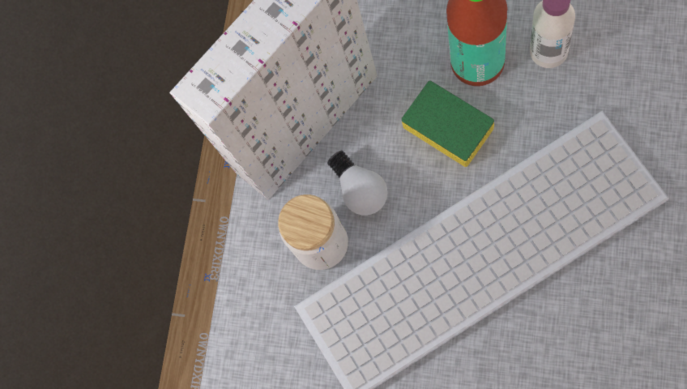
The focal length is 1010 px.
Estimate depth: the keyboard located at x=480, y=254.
118.0 cm
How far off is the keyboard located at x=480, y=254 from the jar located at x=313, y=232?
20.7 cm
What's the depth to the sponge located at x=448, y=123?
121.0 cm
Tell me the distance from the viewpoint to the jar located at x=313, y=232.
110.9 cm
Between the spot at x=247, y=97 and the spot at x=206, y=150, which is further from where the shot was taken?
the spot at x=206, y=150
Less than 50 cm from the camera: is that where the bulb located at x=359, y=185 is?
no
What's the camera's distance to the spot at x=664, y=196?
116.9 cm
